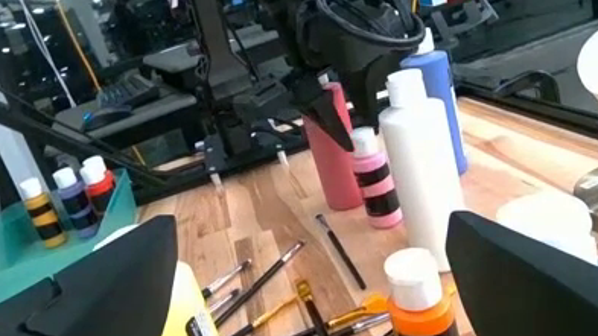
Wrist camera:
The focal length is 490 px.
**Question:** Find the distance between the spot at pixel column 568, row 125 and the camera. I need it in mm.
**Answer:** That's 588 millimetres.

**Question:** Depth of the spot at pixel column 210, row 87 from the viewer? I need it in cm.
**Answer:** Approximately 69.8 centimetres.

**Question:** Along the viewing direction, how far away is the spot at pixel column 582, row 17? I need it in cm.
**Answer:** It's about 365.8 centimetres away.

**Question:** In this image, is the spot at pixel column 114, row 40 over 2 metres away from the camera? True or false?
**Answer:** true

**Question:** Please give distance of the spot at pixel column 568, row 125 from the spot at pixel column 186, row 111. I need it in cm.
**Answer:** My estimate is 79.1 centimetres.

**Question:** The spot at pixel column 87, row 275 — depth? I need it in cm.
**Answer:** Its depth is about 7.4 centimetres.

